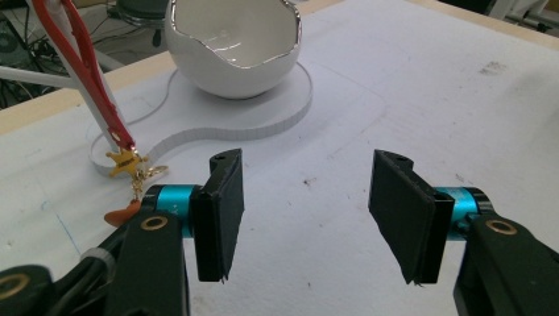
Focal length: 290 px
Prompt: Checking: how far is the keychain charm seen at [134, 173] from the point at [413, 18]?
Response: 0.530 m

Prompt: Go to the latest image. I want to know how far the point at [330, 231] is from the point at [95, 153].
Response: 0.215 m

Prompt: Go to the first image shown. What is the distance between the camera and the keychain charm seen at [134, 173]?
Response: 0.226 m

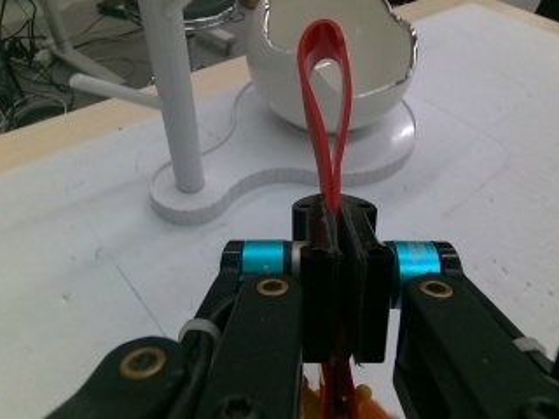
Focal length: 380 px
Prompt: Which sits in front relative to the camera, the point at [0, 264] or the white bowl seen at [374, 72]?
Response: the point at [0, 264]

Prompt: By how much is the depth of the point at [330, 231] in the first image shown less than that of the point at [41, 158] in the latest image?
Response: 0.079 m

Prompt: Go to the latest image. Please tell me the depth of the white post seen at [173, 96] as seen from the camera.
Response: 0.214 m

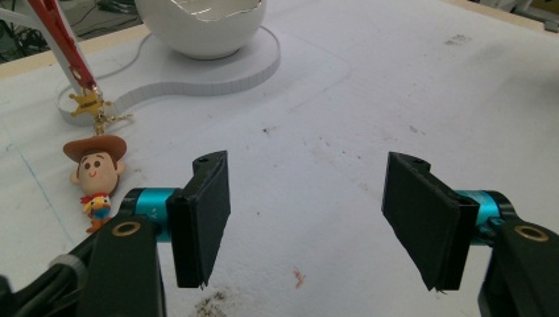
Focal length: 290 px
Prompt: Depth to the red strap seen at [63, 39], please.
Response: 0.199 m

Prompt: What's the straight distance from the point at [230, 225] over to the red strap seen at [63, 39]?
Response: 0.175 m

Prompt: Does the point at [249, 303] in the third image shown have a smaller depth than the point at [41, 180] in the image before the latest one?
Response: yep

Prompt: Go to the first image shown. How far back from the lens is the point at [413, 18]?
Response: 0.515 m

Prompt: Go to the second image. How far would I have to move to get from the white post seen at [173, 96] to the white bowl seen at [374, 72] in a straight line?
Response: 0.189 m

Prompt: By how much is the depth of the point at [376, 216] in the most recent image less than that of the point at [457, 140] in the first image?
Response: 0.091 m

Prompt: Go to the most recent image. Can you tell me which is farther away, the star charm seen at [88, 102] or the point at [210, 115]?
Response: the point at [210, 115]

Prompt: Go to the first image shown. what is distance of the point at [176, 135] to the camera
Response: 0.273 m

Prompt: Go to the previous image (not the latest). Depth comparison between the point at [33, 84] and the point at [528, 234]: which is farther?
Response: the point at [33, 84]

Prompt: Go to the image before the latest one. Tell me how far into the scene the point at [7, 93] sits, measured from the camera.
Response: 1.417 m

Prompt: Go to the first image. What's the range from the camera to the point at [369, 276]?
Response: 0.204 m

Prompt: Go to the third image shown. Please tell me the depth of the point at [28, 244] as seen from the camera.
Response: 0.185 m

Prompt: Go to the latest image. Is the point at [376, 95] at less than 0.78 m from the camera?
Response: yep

